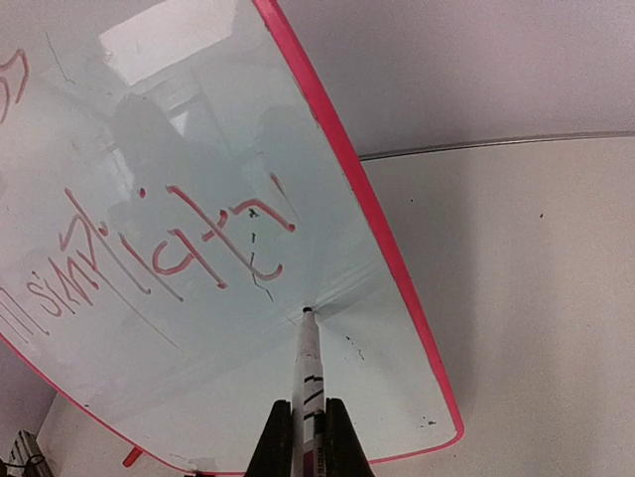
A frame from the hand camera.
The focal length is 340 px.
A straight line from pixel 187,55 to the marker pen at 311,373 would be eleven centimetres long.
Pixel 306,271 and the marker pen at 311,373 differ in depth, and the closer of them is the marker pen at 311,373.
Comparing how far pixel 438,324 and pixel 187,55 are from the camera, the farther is pixel 438,324.
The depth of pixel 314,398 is nine centimetres.
